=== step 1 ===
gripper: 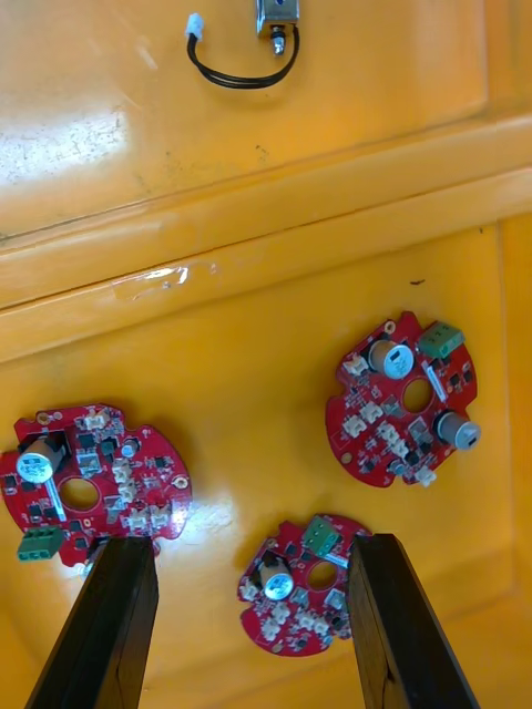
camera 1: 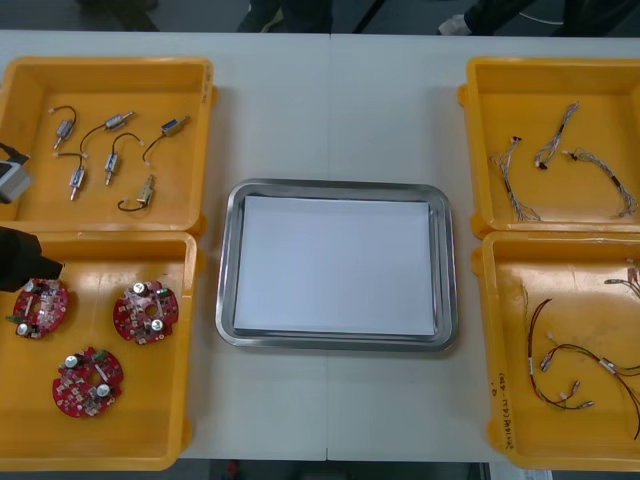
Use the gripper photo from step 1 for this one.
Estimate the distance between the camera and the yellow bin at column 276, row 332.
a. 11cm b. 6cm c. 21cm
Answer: c. 21cm
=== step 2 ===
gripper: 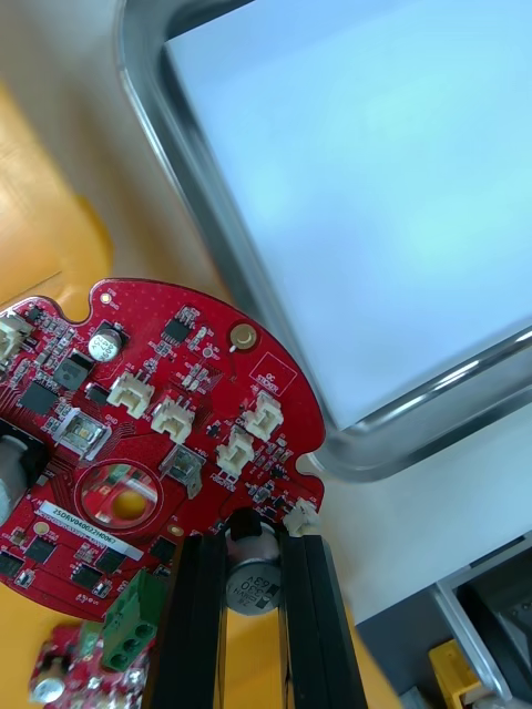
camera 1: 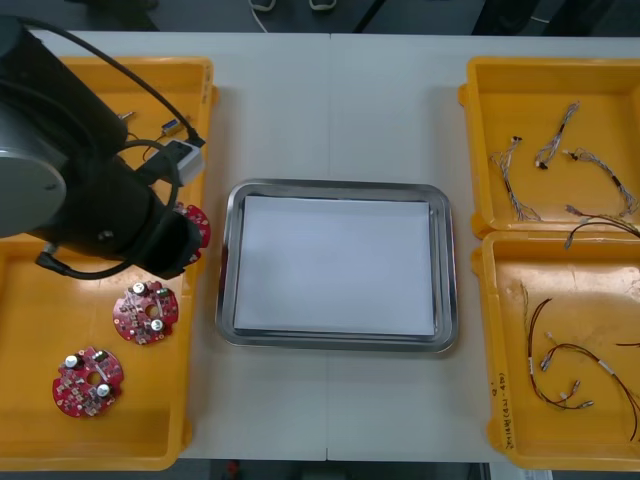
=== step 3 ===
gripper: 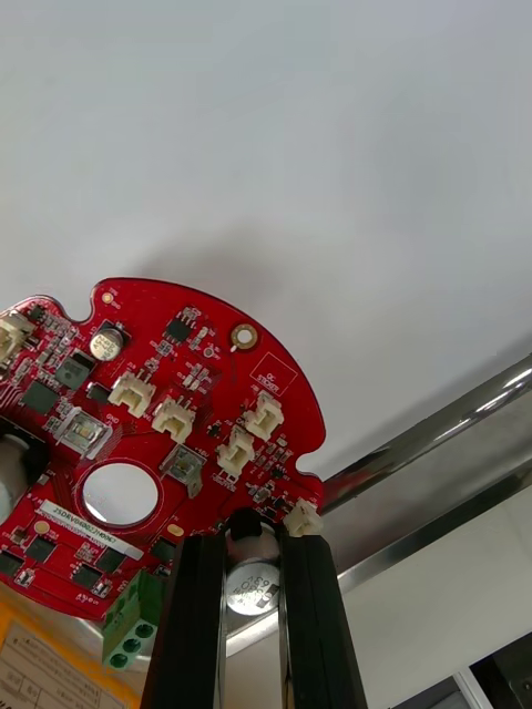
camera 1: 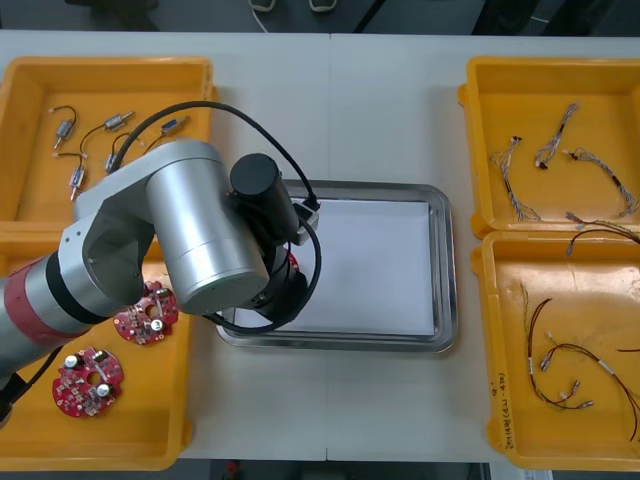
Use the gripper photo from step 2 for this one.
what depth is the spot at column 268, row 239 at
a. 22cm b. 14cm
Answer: a. 22cm
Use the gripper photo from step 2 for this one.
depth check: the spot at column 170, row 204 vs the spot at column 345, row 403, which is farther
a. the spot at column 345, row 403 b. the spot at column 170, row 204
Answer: a. the spot at column 345, row 403
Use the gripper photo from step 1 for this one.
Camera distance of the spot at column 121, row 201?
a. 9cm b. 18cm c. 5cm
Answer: b. 18cm
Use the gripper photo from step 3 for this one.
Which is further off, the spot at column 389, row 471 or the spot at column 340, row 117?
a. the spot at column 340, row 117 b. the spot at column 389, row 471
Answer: b. the spot at column 389, row 471
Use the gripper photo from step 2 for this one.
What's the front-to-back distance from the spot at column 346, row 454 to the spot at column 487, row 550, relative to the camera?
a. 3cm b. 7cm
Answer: b. 7cm
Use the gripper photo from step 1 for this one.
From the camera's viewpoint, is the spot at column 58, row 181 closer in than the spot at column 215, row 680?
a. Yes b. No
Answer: a. Yes
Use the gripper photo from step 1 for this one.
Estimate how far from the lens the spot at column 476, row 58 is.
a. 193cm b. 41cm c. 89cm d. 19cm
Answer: d. 19cm
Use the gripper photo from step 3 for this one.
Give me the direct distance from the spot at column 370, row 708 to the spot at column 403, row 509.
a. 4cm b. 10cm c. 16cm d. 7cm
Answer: c. 16cm
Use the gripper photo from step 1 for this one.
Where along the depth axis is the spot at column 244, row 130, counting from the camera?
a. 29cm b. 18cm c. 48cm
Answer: b. 18cm
